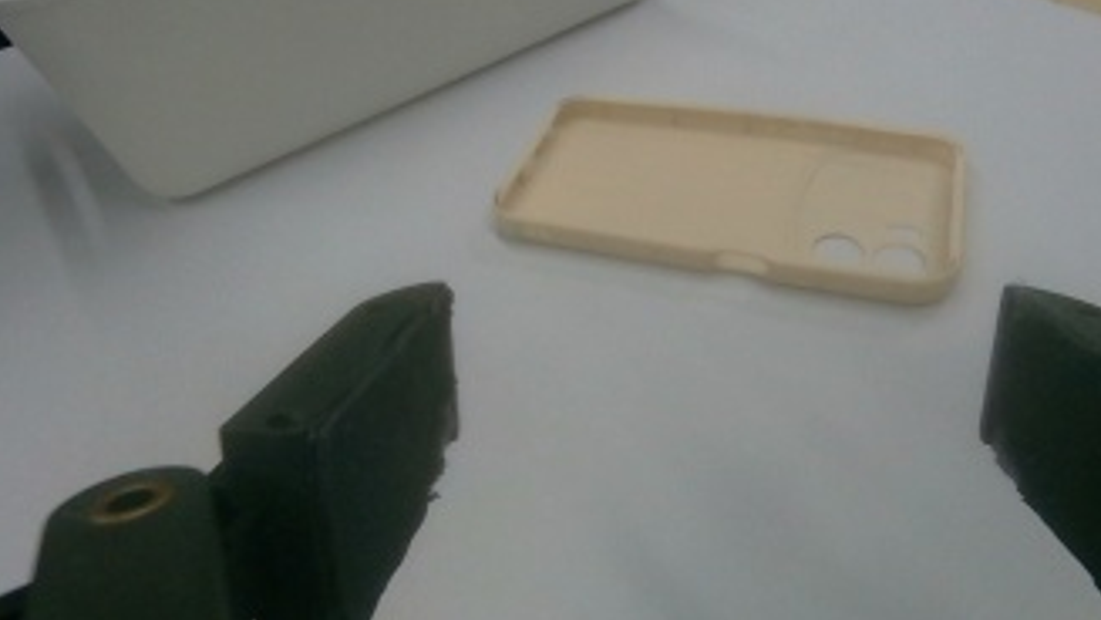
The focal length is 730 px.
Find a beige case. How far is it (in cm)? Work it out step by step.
Pixel: (796, 200)
Edges: (522, 163), (962, 226)
Span in the image = √((962 − 522)² + (226 − 163)²) = 444 px
True span ≈ 16.9 cm
Distance = focal length × true span / span in the image = 730 × 16.9 / 444 = 27.8 cm
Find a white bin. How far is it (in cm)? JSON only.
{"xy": [234, 8], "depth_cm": 27.0}
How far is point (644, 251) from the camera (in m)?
0.261
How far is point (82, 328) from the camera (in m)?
0.260
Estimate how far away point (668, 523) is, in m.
0.195
